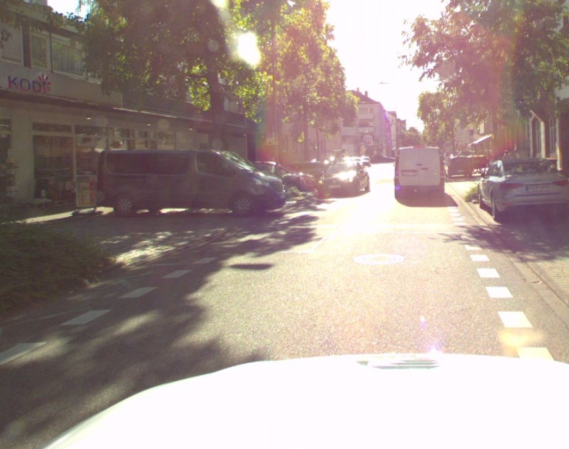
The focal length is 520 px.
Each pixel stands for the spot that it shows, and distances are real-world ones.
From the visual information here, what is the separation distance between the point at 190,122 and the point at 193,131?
5391mm

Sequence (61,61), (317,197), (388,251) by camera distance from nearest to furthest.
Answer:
(388,251) → (317,197) → (61,61)

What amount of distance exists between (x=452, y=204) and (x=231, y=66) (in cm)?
1264

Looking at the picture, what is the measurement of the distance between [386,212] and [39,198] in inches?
497

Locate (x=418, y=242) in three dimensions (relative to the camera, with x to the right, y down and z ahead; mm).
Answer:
(2412, 330, 9005)

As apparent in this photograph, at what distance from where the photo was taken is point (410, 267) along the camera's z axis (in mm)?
7241

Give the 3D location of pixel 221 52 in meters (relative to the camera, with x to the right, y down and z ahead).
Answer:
(-2.19, -6.23, 19.22)

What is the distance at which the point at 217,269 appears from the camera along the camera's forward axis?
812cm

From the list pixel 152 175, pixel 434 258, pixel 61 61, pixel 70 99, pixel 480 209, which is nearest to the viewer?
pixel 434 258

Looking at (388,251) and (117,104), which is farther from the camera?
(117,104)

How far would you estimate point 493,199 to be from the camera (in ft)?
38.2

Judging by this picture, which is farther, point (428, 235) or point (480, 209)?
point (480, 209)

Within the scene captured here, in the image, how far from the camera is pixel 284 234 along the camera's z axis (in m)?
11.2

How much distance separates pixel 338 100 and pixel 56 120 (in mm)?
16450

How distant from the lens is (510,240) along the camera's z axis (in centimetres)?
875

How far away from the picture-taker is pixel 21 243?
7703 mm

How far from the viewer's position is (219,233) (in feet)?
40.2

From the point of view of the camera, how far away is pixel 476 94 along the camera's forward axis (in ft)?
47.2

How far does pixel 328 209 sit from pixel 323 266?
8810 millimetres

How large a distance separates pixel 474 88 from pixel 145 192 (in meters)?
9.92

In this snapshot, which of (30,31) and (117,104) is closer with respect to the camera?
(30,31)

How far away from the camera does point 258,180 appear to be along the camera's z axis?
15.1 metres

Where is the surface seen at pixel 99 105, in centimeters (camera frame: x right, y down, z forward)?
(-664, -449, 2071)
